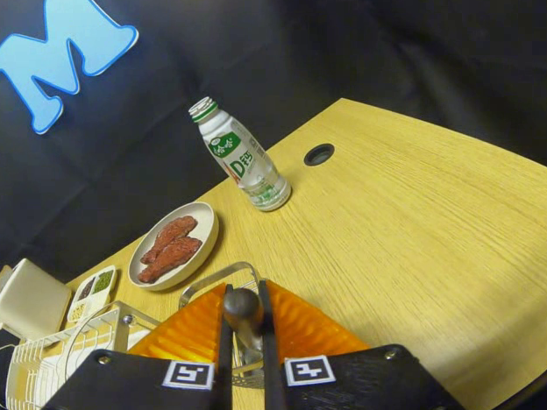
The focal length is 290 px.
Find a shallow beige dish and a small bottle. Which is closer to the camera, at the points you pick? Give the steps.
Shallow beige dish: at (174, 246), depth: about 44.8 cm
Small bottle: at (242, 156), depth: about 37.7 cm
Compare the depths: 37.7 < 44.8
Closer: small bottle
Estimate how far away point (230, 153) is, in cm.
37.1
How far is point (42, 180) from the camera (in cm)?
57.3
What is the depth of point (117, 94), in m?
0.541
